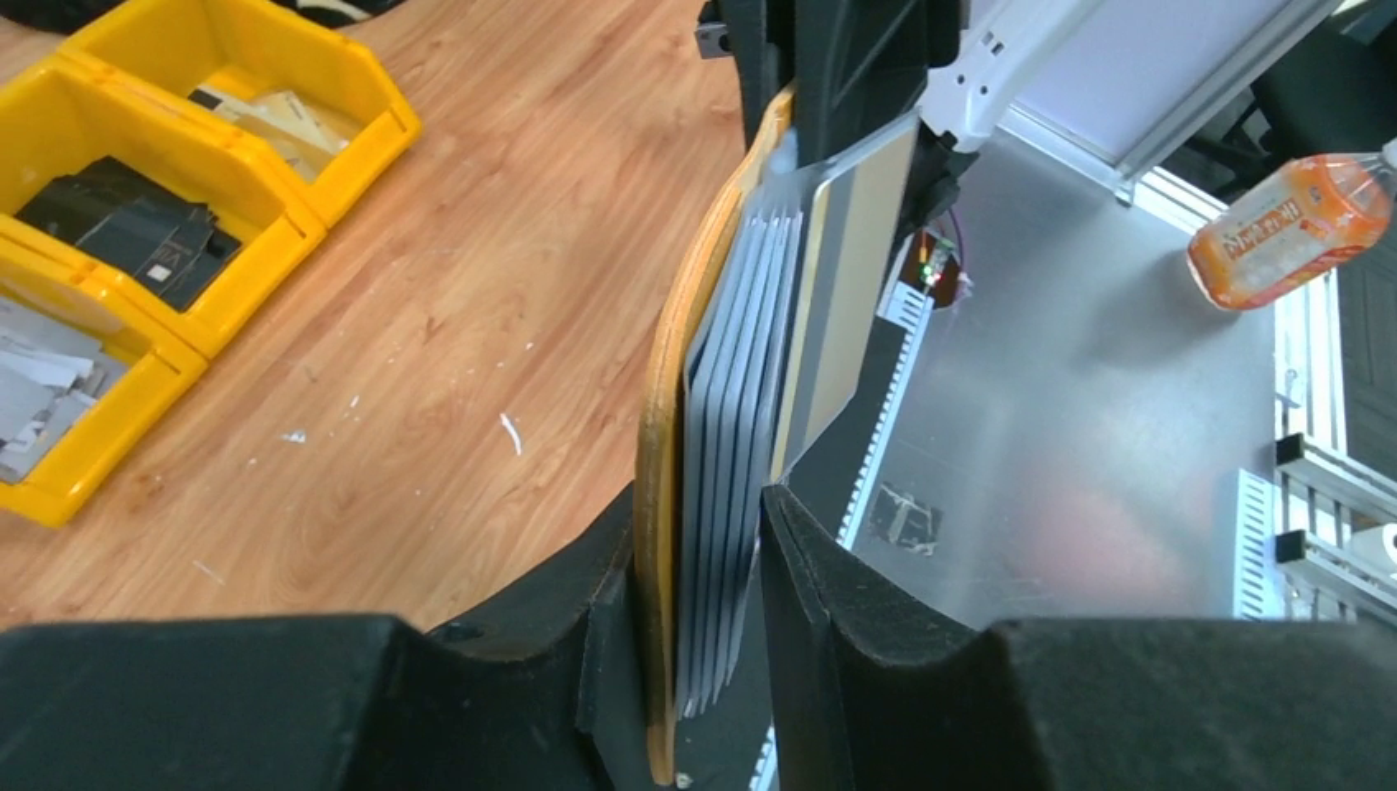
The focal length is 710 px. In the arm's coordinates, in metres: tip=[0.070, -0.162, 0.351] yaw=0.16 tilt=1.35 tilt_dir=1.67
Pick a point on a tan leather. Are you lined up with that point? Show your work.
Tan leather: pixel (661, 411)
Spot straight below the gripper: (707, 491)
Offset right in the image: about -0.016 m
Offset up in the image: about 0.001 m
Image right, in the arm's axes = (cos(yaw), sin(yaw)) = (cos(0.16), sin(0.16)) = (0.987, 0.159)
Image up, in the arm's axes = (-sin(yaw), cos(yaw)) = (-0.159, 0.987)
Move = offset right * image right + offset up * image up = -0.016 * (0.987, 0.159) + 0.001 * (-0.159, 0.987) = (-0.016, -0.002) m
Target = tip + move = (0.070, -0.162) + (-0.016, -0.002) = (0.054, -0.164) m
Length of the move = sqrt((-0.016)^2 + (-0.002)^2) = 0.016 m
Lined up (within 0.02 m)? 0.016 < 0.02, so yes
